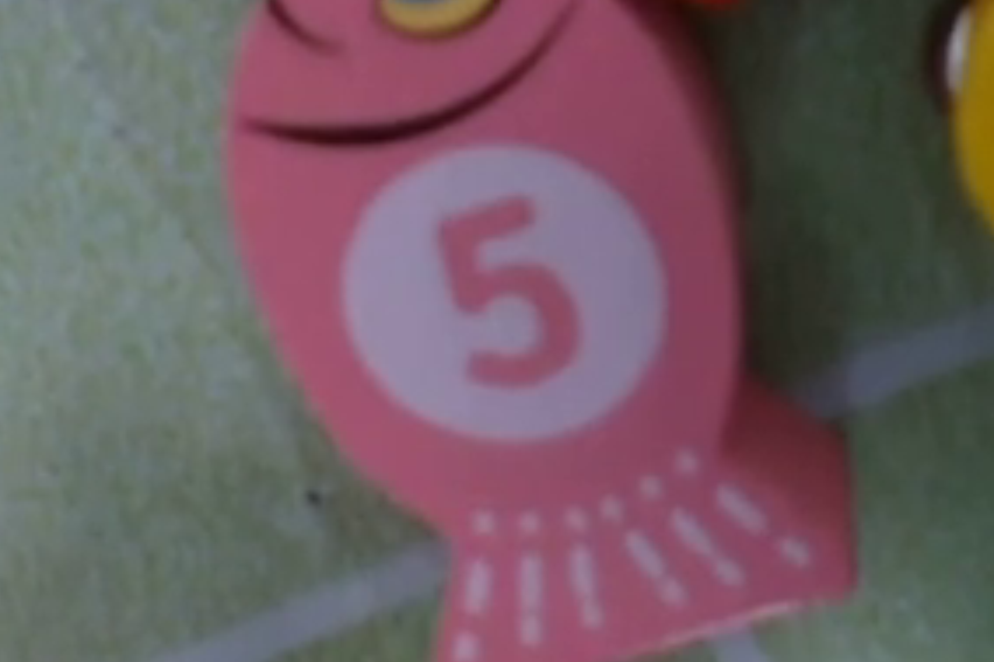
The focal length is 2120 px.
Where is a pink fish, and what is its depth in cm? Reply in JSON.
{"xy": [481, 169], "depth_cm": 9.1}
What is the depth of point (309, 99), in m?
0.090
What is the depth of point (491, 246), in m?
0.092
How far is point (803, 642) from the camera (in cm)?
11.3
